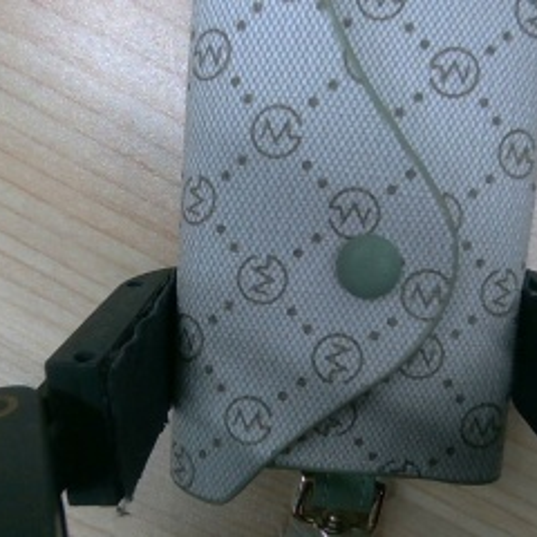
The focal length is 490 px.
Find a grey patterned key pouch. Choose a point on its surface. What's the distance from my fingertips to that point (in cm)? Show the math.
Where the fingertips would meet: pixel (339, 296), depth: about 11.2 cm
Grey patterned key pouch: pixel (365, 101), depth: about 6.7 cm
Forward = object depth - fingertip depth = 6.7 - 11.2 = -4.5 cm
Right of the fingertips: about 0.0 cm
Down from the fingertips: about -2.9 cm
Distance = sqrt(forward^2 + right^2 + down^2) = sqrt((-4.5)^2 + 0.0^2 + (-2.9)^2) = 5.4 cm
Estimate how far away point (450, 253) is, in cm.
6.8
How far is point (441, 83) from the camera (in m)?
0.069
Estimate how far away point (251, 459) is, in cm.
7.5
